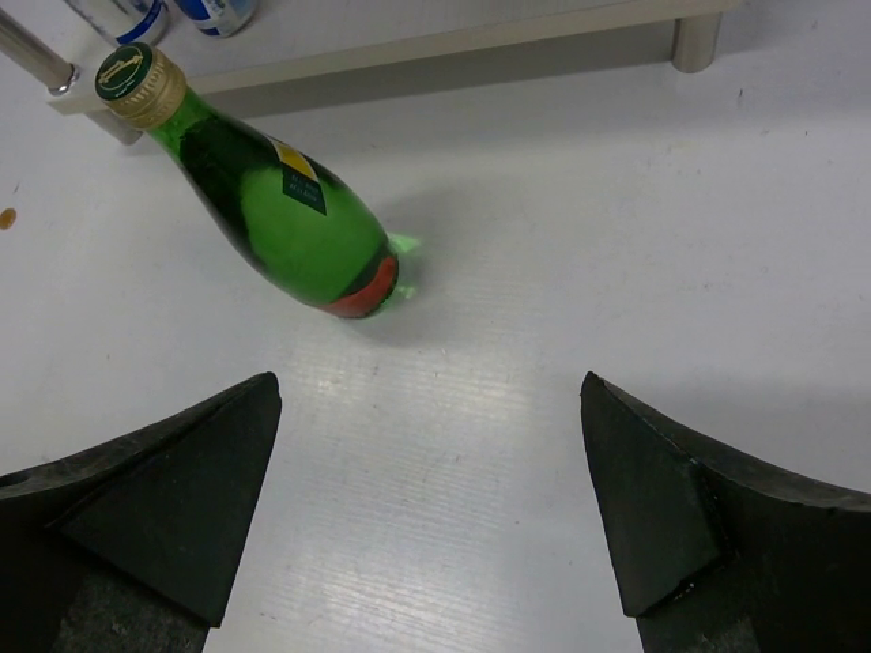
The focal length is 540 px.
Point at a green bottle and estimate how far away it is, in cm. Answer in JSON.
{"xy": [289, 214], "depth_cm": 24.3}
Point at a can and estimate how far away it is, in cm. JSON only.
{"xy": [123, 21], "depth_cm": 37.2}
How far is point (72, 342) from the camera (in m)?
0.413
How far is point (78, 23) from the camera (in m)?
0.435
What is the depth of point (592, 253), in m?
0.306
